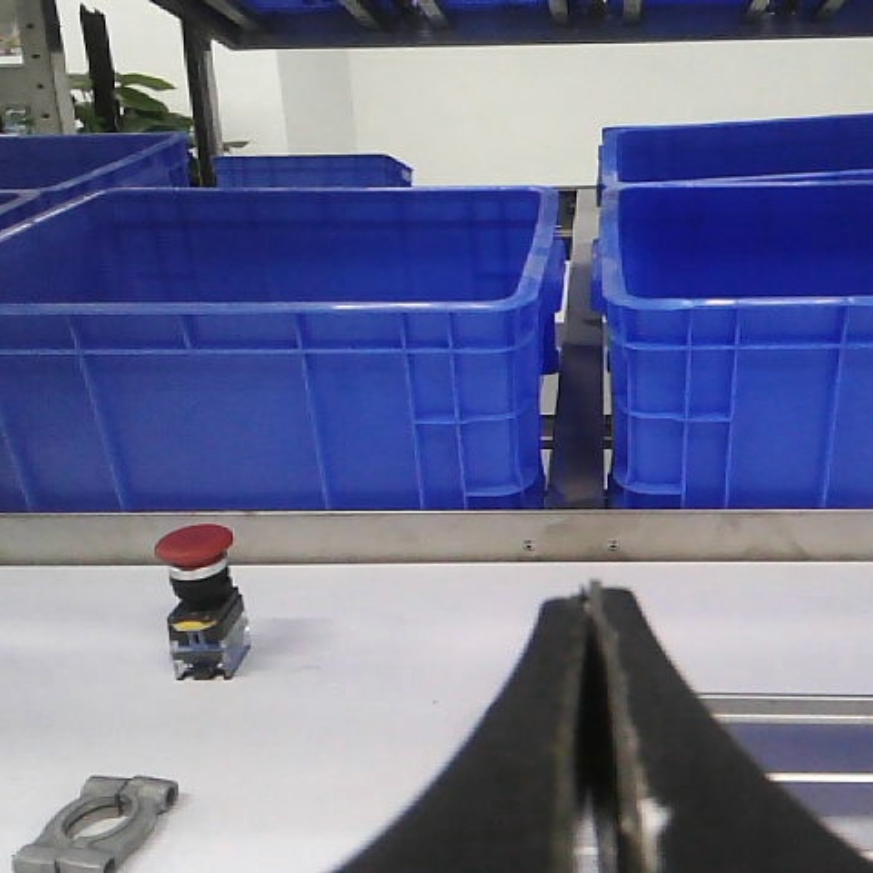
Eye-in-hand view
Question: Must the end effector translate rightward to align with the grey clamp block near 139,799? Write 1 for yes and 0 for no.
Answer: 0

Question: Up-down offset from the TCP line to the grey clamp block near 139,799, per the wrist camera? Roughly is fine.
Answer: down: 21 centimetres

Question: How far should I advance the hand so its fingertips are level with the grey clamp block near 139,799? Roughly is fine.
Answer: 20 centimetres

